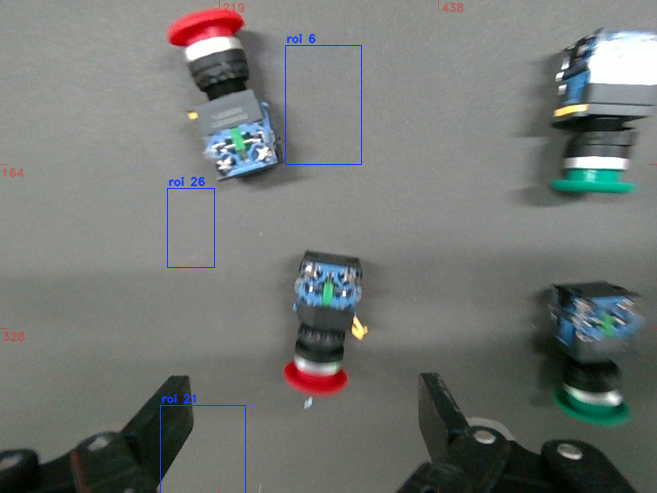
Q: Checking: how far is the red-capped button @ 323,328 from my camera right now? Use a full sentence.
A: The red-capped button @ 323,328 lies at roughly 22.1 cm from the camera.
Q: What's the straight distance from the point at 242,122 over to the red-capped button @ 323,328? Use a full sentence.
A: The distance of the point at 242,122 from the red-capped button @ 323,328 is about 11.7 cm.
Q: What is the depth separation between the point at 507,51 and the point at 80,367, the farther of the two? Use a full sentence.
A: The difference in camera distance, the point at 80,367 minus the point at 507,51, is 4.8 cm.
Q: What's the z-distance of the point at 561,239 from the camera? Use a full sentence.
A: The distance from the camera to the point at 561,239 is 23.7 cm.
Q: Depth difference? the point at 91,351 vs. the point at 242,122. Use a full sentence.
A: Behind the point at 242,122, at a greater camera distance, sits the point at 91,351, by 6.1 cm.
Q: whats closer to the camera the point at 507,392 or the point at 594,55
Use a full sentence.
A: Comparing the point at 507,392 with the point at 594,55, the nearer to the camera is the point at 594,55.
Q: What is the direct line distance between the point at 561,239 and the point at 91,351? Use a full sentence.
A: The vector from the point at 561,239 to the point at 91,351 has a length of 30.5 cm.
